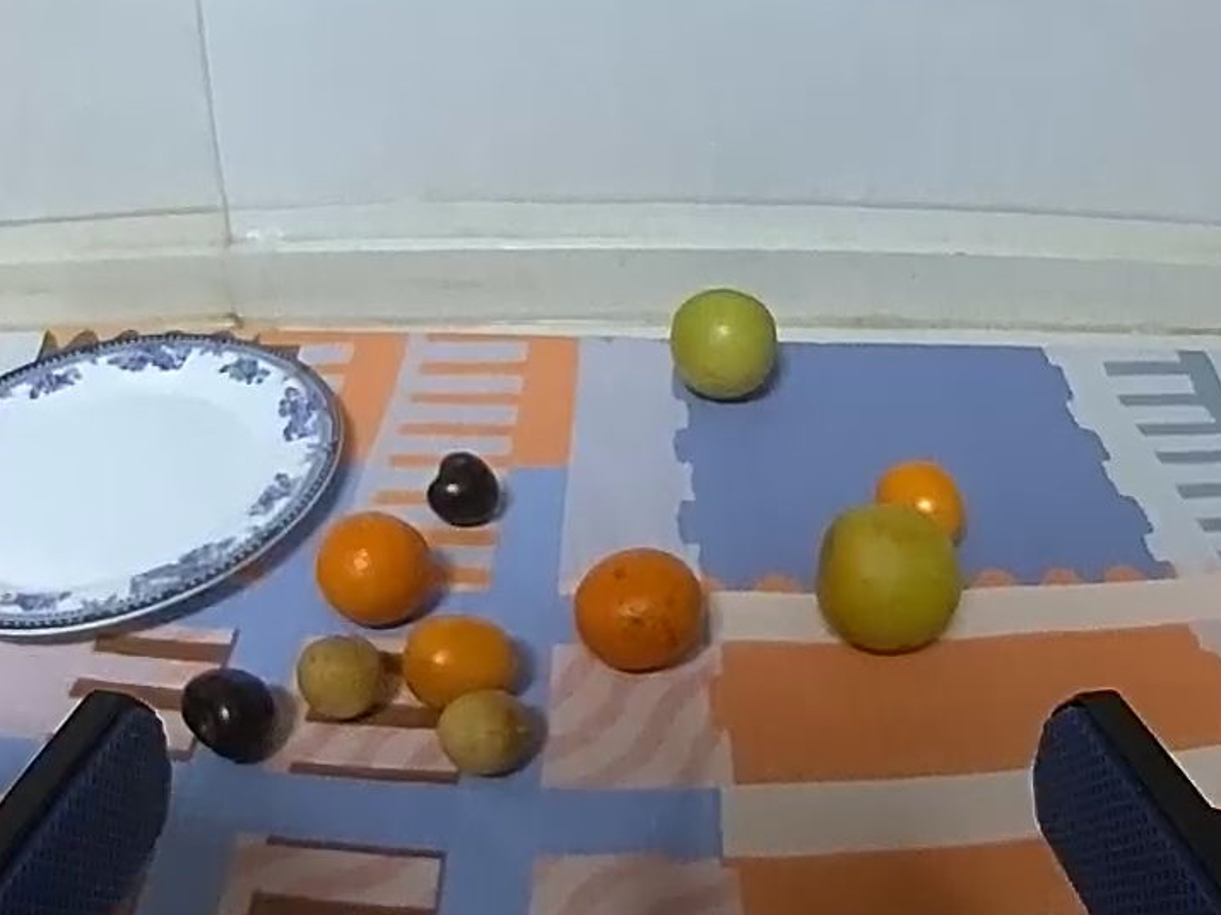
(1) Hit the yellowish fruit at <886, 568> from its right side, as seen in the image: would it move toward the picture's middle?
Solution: Yes
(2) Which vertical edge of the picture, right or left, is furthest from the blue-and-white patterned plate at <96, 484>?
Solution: Right
